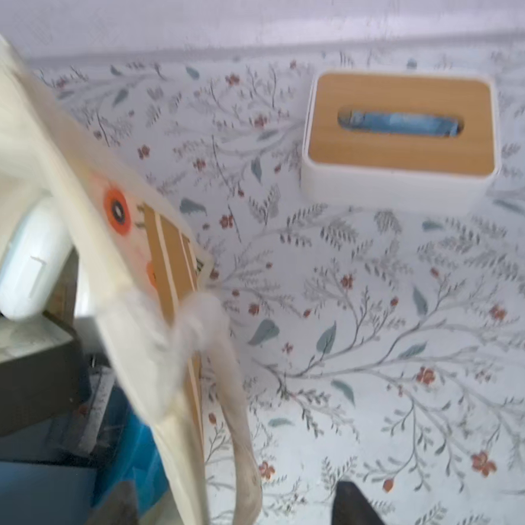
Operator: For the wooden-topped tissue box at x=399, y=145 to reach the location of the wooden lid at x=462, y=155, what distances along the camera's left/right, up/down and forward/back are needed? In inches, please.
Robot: 2.1 right / 0.5 down / 0.5 back
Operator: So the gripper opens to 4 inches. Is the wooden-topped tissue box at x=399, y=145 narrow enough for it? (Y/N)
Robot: N
